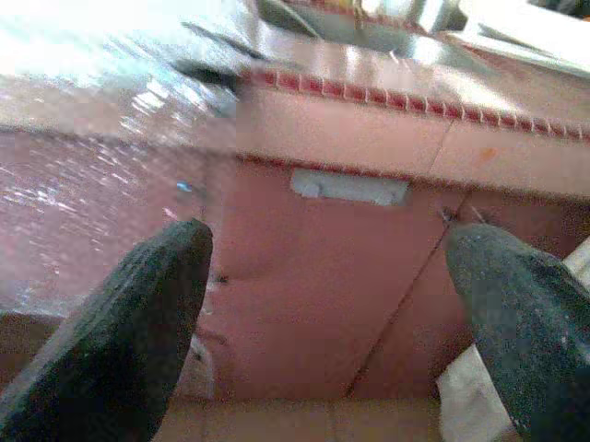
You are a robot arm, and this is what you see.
- Estimate how far from the lens pixel [583, 301] is. Report lengths in centimeters.
- 6.3 cm
- Depth reading at pixel [236, 281]? Report lengths in centimeters.
- 45.6 cm
- Given pixel [507, 290] and pixel [6, 171], return the one farther from the camera.
- Pixel [6, 171]
